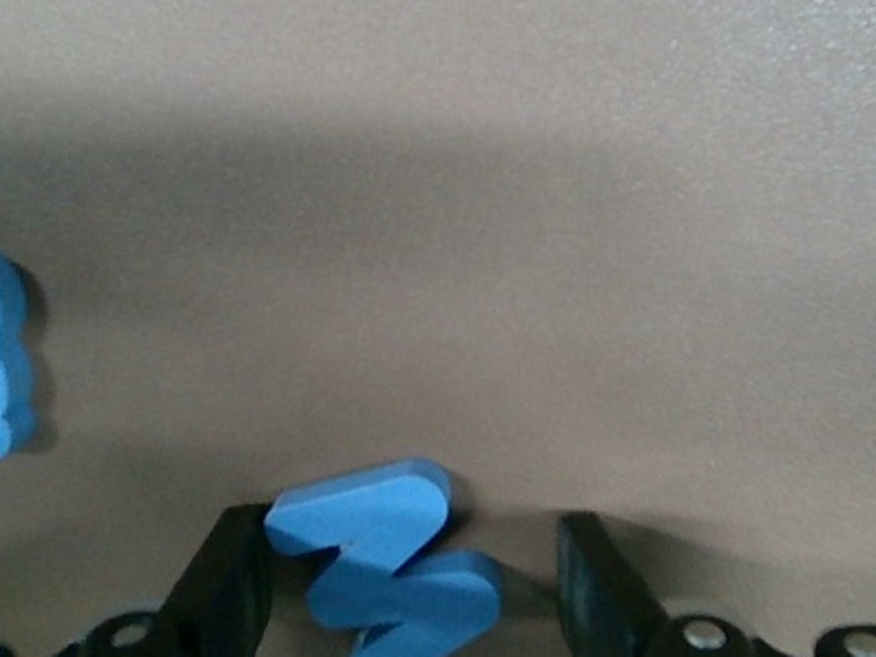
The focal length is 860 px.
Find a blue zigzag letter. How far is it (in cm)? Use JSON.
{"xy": [414, 613], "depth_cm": 14.5}
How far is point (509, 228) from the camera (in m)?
0.142
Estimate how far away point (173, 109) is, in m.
0.144
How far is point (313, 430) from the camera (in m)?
0.150
